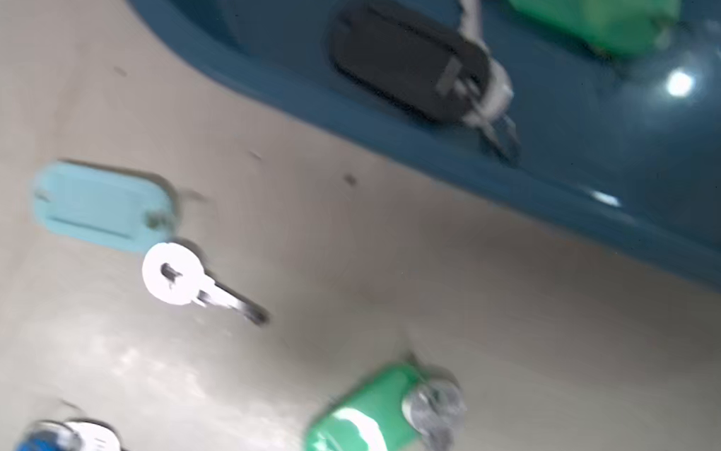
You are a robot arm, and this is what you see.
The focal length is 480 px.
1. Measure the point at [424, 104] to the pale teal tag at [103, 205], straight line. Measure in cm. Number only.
10.4
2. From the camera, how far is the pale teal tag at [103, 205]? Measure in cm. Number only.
14.2
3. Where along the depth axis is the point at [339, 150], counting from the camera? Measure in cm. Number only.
15.3
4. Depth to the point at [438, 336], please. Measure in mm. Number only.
159
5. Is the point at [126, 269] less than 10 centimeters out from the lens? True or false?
False
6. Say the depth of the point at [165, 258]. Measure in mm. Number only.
146
